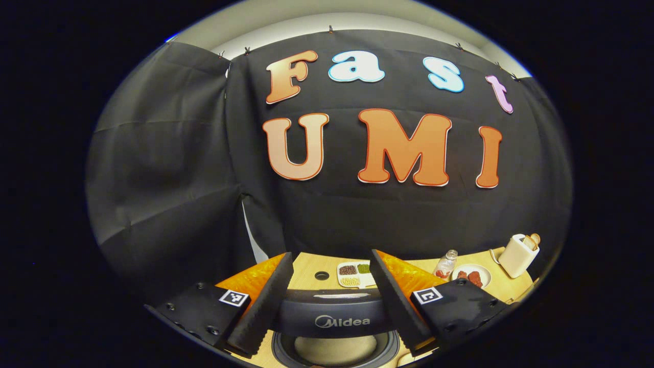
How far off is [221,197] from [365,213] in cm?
67.0

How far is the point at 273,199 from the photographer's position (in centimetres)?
81.3

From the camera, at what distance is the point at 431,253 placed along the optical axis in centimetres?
58.7

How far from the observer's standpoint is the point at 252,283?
0.089 meters

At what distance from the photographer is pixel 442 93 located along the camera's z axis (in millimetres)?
413

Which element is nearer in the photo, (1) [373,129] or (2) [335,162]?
(1) [373,129]

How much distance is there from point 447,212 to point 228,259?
3.537 feet

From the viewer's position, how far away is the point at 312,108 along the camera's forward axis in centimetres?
58.5

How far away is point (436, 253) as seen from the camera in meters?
0.583

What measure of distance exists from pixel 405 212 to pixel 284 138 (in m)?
0.607

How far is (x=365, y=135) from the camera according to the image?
1.786ft

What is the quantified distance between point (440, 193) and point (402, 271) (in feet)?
1.859

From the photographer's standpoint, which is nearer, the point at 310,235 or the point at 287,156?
the point at 287,156

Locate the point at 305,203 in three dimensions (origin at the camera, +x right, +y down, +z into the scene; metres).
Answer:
(-0.088, 0.082, 0.704)

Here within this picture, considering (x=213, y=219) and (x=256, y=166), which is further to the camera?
(x=256, y=166)

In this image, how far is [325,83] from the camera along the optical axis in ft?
1.779

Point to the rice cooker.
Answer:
(334, 332)

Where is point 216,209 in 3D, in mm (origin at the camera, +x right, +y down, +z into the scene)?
(-514, 124, 639)
